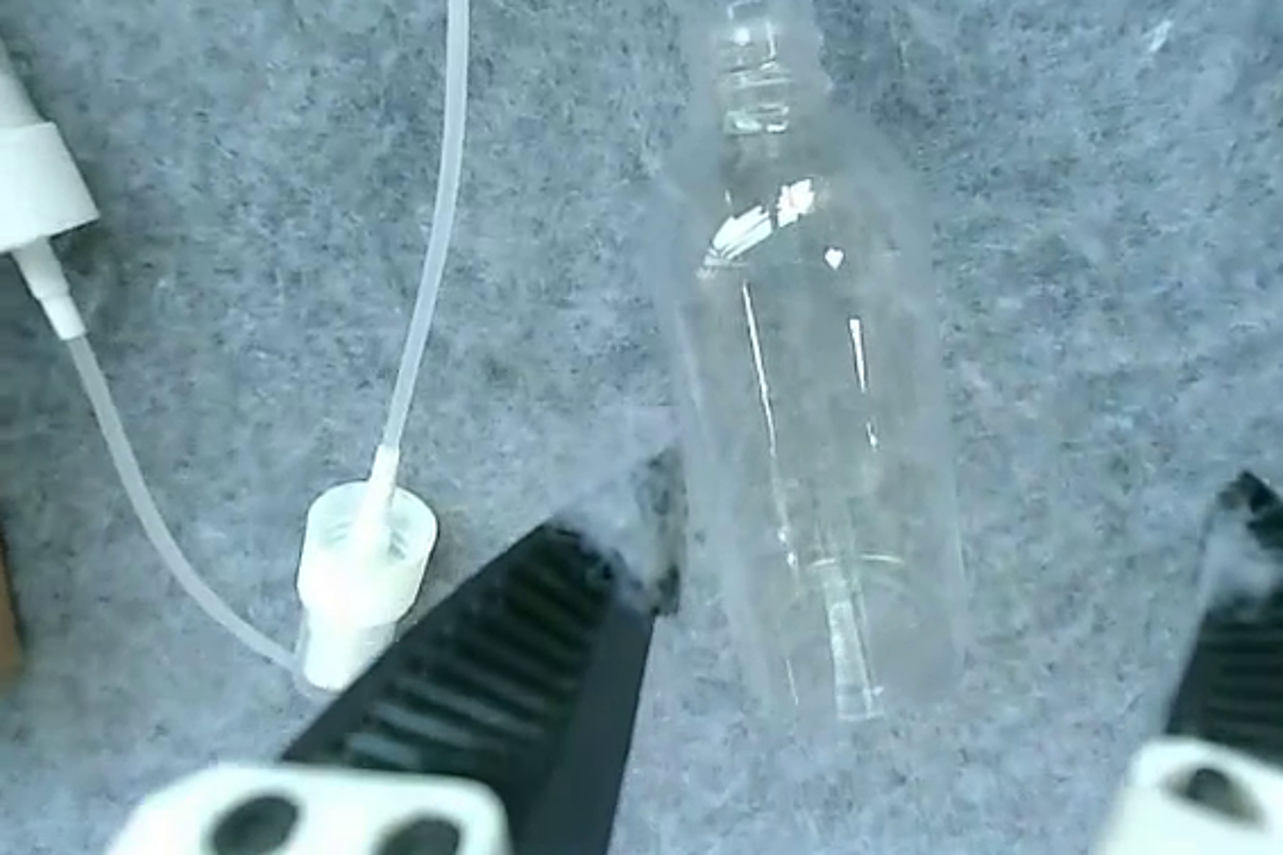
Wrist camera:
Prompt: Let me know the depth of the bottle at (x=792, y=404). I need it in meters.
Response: 0.185 m

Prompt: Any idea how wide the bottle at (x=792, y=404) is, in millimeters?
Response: 47 mm

